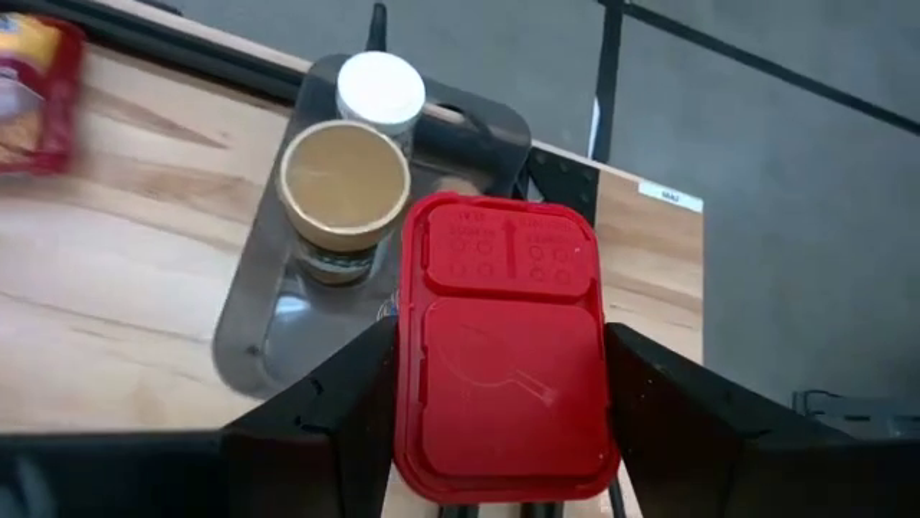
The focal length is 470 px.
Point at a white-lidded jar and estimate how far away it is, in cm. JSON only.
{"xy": [380, 88], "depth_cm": 24.2}
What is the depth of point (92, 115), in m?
0.31
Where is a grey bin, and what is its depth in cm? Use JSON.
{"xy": [266, 311], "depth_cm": 29.9}
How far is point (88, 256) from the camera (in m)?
0.28
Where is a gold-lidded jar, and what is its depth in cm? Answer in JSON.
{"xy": [342, 182], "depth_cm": 22.0}
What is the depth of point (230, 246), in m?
0.31
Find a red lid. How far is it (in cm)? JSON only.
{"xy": [502, 338], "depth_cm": 9.6}
